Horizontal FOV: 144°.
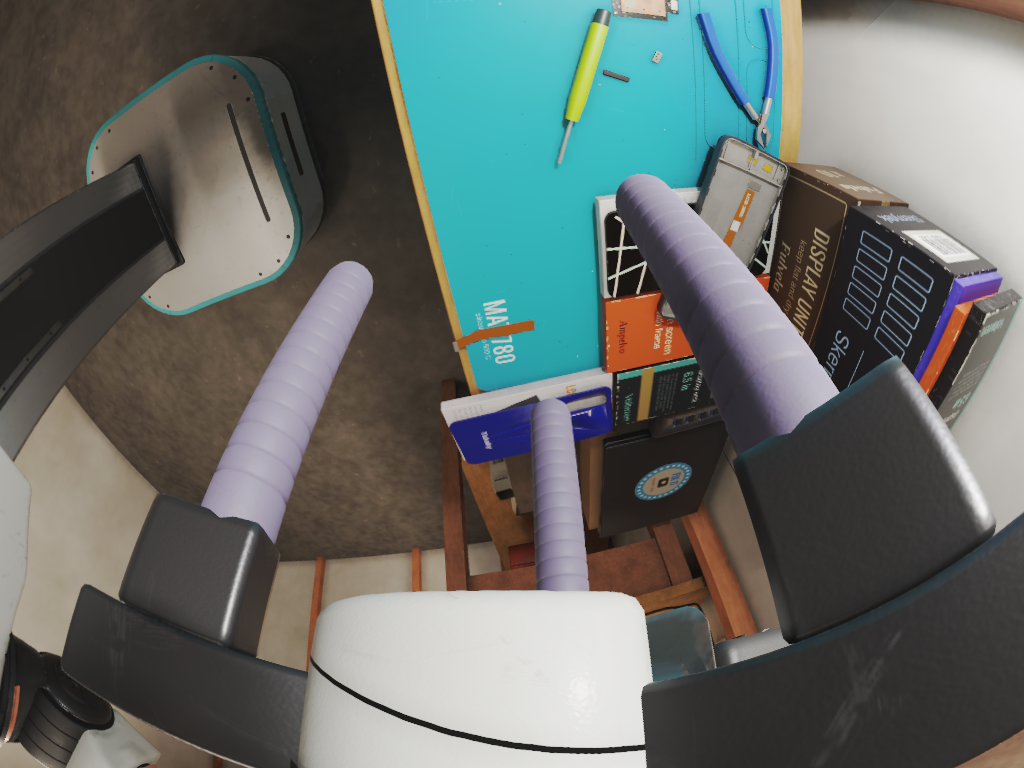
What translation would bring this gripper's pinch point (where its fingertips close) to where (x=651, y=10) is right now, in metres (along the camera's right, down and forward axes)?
(0.094, -0.222, 0.042)

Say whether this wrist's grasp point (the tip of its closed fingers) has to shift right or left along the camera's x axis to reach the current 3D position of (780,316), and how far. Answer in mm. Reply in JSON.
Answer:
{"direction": "right", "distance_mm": 39}

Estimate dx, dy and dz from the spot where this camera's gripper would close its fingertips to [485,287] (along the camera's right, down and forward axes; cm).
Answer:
(-2.1, -4.8, 17.9)

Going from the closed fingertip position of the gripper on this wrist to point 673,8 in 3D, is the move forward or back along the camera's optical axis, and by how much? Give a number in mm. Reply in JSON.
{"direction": "forward", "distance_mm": 40}

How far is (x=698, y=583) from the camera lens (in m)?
0.691

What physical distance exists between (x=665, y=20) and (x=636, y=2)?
0.082ft

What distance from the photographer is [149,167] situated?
0.488 meters

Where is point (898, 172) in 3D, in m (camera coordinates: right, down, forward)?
(0.316, -0.173, 0.191)

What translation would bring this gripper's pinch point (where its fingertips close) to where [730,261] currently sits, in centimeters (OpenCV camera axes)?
(3.8, 0.8, -7.7)

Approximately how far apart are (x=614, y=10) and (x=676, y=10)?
0.047 metres

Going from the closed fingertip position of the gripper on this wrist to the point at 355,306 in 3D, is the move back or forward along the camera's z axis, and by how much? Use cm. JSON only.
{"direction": "back", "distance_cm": 2.7}

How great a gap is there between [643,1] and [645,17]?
0.041 feet

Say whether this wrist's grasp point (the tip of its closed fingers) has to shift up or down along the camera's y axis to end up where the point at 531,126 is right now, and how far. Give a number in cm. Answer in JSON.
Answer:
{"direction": "up", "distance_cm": 14.5}

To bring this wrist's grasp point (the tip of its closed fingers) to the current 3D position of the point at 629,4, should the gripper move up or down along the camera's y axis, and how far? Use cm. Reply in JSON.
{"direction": "up", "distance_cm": 22.2}

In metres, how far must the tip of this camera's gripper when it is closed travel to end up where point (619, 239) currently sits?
0.188

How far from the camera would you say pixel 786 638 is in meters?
0.028

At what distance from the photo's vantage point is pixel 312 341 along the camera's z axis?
0.301 feet

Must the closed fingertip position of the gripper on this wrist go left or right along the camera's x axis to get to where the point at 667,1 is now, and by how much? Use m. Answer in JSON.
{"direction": "right", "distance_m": 0.106}

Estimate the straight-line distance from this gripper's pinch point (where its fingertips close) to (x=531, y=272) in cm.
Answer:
18.6

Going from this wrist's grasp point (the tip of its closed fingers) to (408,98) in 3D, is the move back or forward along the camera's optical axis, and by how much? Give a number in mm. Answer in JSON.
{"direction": "forward", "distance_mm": 76}
